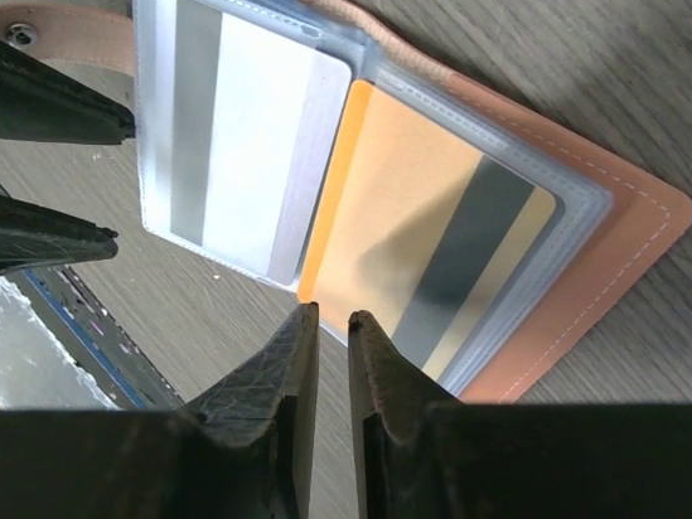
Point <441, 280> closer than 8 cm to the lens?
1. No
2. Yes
1.
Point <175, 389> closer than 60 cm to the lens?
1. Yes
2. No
1.
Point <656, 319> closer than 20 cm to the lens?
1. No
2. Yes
2.
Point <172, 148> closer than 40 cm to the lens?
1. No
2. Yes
2.
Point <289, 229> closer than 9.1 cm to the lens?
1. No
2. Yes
1.
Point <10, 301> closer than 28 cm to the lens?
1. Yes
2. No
2.
